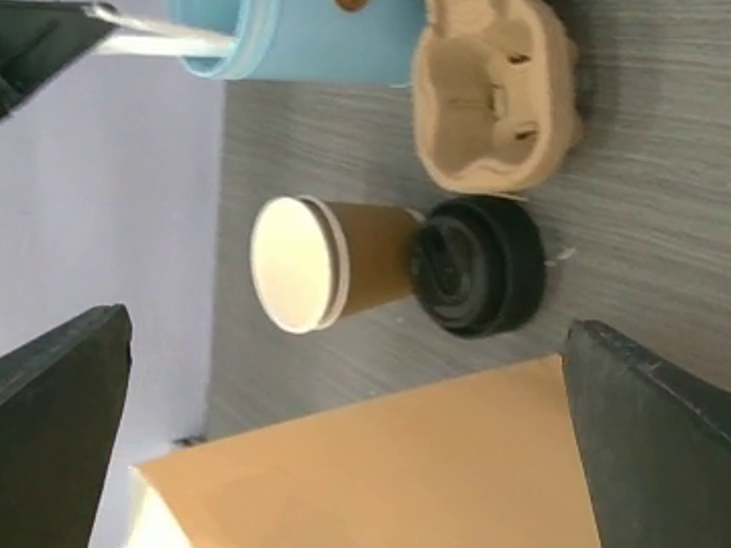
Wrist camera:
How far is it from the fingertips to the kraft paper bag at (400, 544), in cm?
About 17.9 centimeters straight-line.
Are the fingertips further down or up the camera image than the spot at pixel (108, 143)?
In the camera image, the fingertips appear further down.
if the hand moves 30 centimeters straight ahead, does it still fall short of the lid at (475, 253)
Nope
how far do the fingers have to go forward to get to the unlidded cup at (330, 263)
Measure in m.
I'd say 0.217 meters.
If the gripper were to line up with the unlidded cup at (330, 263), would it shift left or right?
Left!
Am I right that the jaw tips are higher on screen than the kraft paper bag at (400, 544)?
Yep.
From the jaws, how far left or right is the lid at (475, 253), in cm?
That's 7.0 centimeters right.
